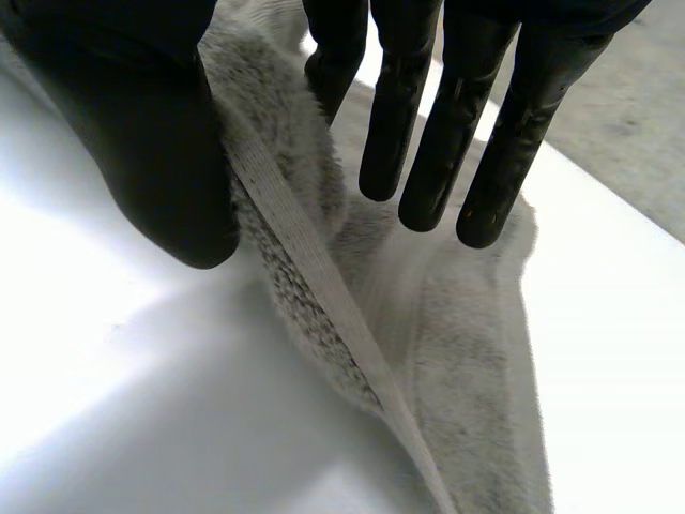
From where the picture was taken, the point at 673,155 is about 20.6 inches away.
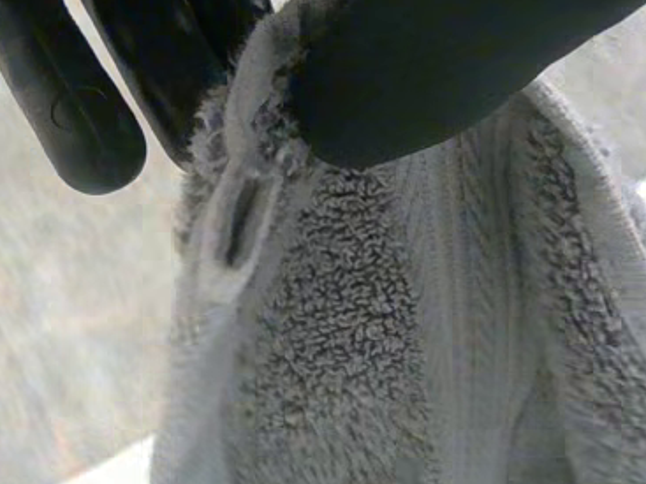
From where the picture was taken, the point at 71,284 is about 22.5 inches away.
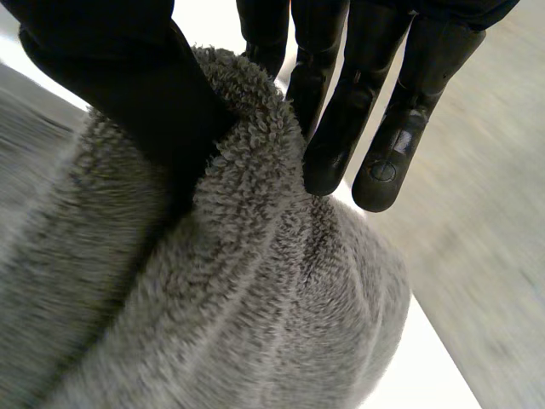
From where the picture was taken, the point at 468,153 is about 23.7 inches away.
